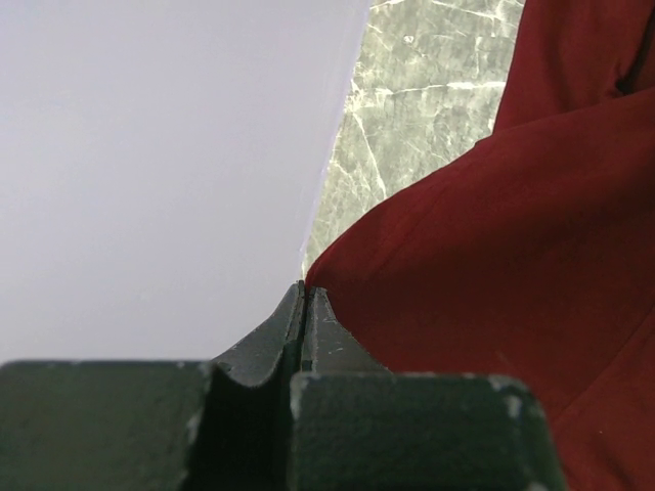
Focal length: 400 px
Behind the spot at (x=535, y=55), at a greater camera distance, sits the spot at (x=134, y=329), by 223 mm.
The camera sees the spot at (x=101, y=187) at a depth of 430 mm.
Measured from the camera, the spot at (x=594, y=437) is 254 mm away.
The camera is separated from the spot at (x=454, y=73) by 381 mm.
The distance from the camera to the spot at (x=482, y=154) is 208 mm.
The spot at (x=546, y=166) has a depth from the camera of 203 mm.
From the spot at (x=454, y=73) to the spot at (x=101, y=187) it is 383 mm.
